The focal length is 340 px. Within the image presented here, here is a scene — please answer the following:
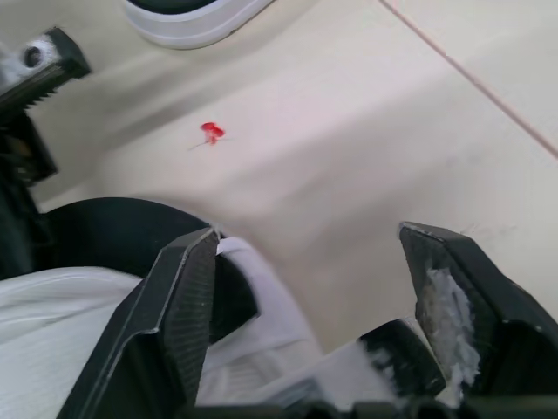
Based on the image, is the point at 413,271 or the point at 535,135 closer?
the point at 413,271

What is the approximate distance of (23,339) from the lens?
89 millimetres

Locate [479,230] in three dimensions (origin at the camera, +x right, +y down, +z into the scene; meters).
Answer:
(0.088, 0.008, 0.149)

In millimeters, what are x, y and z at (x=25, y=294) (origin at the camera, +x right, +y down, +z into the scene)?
(-71, 23, 94)

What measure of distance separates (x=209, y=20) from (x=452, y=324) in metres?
0.196

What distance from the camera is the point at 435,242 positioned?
0.080 meters

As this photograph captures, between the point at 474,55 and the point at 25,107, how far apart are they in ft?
0.722

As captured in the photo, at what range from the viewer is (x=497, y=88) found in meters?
0.183

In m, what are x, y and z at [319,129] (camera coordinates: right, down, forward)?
(0.020, -0.042, 0.173)

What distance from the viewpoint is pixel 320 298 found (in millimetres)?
136

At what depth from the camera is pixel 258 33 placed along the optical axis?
0.660 feet

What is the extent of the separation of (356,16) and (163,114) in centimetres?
13.1

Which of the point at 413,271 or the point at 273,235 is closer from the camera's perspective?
the point at 413,271

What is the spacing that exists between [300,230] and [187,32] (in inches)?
5.30

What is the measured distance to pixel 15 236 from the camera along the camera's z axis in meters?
0.115

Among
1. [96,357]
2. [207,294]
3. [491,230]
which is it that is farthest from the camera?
[491,230]

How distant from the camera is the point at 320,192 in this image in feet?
0.521

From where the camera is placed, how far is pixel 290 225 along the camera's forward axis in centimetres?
15.2

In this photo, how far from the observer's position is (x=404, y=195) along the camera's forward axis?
157 mm

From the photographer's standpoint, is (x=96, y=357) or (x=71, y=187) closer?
(x=96, y=357)

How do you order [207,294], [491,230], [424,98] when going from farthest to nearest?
[424,98] > [491,230] > [207,294]

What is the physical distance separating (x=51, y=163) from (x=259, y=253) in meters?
0.098

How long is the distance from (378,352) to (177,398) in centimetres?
4.9
